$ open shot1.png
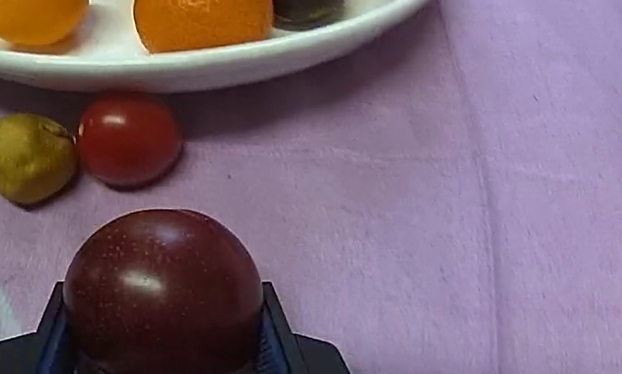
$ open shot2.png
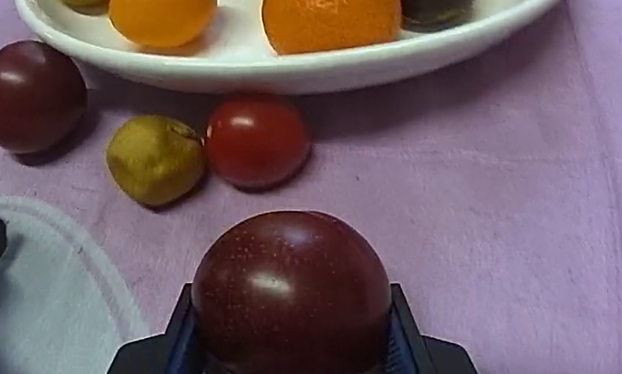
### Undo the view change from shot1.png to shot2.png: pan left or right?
Right.

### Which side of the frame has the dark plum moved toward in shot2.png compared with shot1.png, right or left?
Right.

